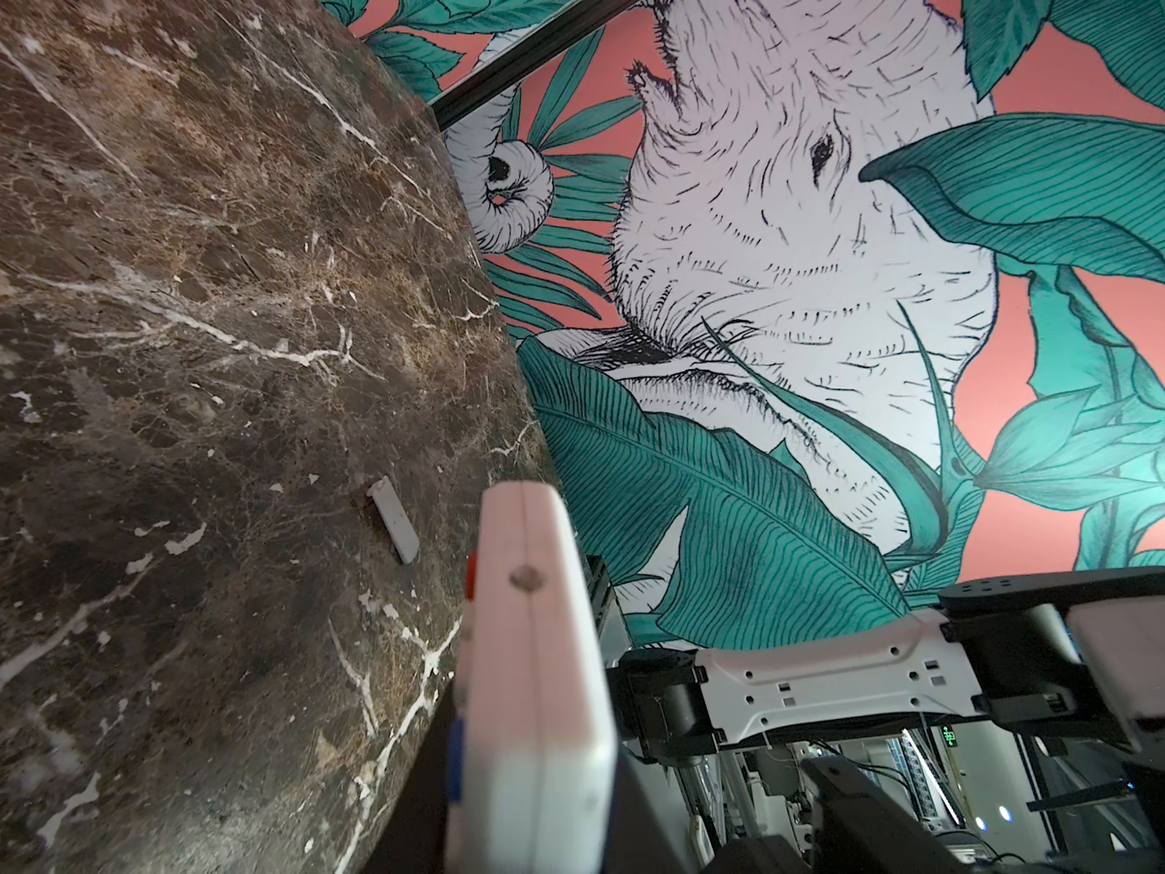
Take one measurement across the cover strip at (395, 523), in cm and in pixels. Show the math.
True size ≈ 6.5 cm
Edge pixels: (375, 481), (414, 561)
Size in the image = √((414 − 375)² + (561 − 481)²) = 89 px
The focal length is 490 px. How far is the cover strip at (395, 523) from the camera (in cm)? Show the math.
Distance from the camera = focal length × true size / size in the image = 490 × 6.5 / 89 = 35.8 cm
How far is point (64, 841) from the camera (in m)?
0.16
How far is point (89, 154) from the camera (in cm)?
24.2
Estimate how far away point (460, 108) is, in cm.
79.0
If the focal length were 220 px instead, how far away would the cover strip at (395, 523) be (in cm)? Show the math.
Distance from the camera = focal length × true size / size in the image = 220 × 6.5 / 89 = 16.1 cm
